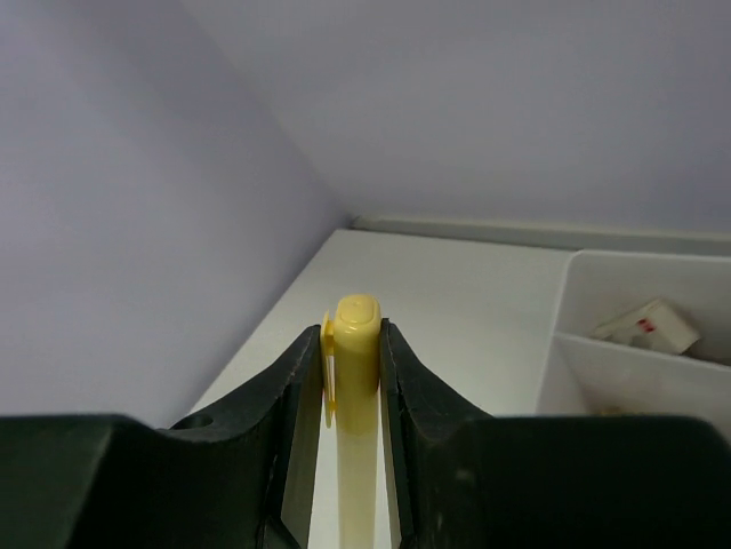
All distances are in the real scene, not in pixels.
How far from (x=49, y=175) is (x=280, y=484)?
0.603 m

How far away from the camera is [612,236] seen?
43.7 centimetres

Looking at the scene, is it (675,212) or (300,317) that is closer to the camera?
(675,212)

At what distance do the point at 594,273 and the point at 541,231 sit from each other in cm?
24.5

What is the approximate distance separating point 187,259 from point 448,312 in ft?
1.268

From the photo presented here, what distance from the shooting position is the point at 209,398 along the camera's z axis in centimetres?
64.5

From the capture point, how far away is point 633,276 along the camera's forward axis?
0.251 metres

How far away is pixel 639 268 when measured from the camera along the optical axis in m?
0.245

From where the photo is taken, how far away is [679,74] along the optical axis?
298 mm

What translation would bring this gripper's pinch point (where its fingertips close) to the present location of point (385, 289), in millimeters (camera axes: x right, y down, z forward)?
(28, -4, 430)

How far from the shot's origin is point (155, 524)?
0.139 ft

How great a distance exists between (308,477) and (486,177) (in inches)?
17.36

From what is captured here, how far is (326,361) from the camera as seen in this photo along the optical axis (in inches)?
5.43

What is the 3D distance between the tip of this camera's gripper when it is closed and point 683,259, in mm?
182

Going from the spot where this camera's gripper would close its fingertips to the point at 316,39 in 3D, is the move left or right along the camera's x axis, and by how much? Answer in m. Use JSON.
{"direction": "left", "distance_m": 0.048}

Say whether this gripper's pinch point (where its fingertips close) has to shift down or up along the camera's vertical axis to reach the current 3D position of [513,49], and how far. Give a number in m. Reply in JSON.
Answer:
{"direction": "up", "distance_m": 0.198}

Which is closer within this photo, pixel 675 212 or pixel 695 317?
pixel 695 317

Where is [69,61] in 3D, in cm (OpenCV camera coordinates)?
(-35.4, -25.7, 52.9)

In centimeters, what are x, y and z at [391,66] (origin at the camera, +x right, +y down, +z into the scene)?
(2.3, -20.8, 44.4)

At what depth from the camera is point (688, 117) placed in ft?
1.038

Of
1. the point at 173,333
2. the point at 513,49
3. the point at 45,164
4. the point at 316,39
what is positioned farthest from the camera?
the point at 173,333

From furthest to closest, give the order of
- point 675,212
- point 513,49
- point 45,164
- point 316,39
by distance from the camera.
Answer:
1. point 45,164
2. point 316,39
3. point 675,212
4. point 513,49

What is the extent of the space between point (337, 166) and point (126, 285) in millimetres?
337

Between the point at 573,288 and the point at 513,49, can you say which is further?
the point at 513,49

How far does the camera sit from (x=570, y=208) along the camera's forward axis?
18.12 inches

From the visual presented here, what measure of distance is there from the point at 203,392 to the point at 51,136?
0.398m

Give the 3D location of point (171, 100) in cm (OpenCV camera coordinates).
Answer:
(-26.5, -24.0, 60.5)
